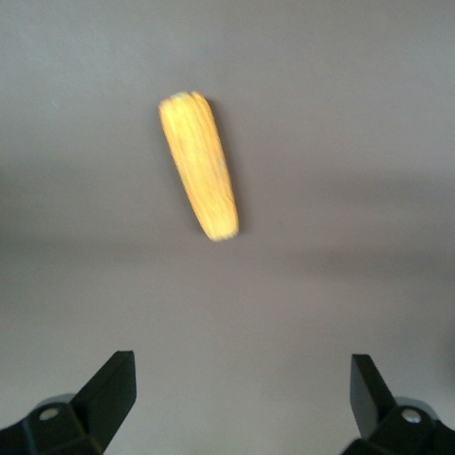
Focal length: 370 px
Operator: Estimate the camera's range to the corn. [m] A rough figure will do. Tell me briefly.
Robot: The corn lies at roughly 0.36 m from the camera.
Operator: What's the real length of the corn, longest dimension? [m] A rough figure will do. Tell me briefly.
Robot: The estimate for the length of the corn is 0.16 m.
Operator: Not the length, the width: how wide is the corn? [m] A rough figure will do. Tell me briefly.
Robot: A grasp on the corn requires a jaw opening of about 0.05 m.
